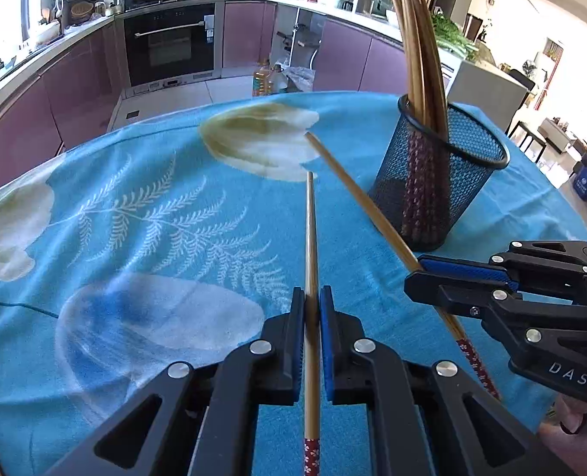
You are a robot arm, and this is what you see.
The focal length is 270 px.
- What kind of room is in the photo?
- It is a kitchen with purple cabinets.
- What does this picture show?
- Black gripper fingers reach over a table with a patterned blue cloth, with thin wooden sticks at the grippers and a dark mesh cup holding more sticks, in a kitchen.
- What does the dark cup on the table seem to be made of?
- It seems to be made of black metal mesh.
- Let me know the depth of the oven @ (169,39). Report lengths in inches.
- 58.6 inches
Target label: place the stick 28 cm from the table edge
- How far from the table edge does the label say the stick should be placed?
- 28 cm
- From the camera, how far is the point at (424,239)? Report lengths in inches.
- 7.4 inches
